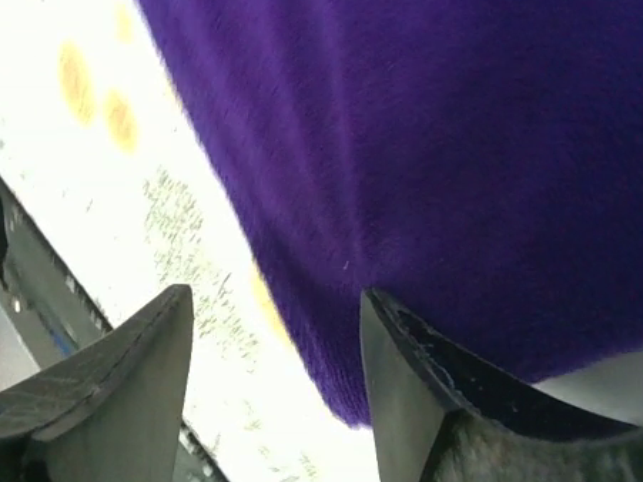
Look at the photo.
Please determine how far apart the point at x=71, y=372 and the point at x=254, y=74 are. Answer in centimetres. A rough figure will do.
10

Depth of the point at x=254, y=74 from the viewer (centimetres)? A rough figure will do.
16

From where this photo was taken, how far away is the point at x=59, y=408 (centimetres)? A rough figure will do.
7

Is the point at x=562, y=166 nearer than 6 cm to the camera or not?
No

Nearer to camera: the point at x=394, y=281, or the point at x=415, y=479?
point at x=415, y=479

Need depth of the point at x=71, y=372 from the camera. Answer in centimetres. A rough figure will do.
9

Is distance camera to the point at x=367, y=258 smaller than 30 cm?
Yes

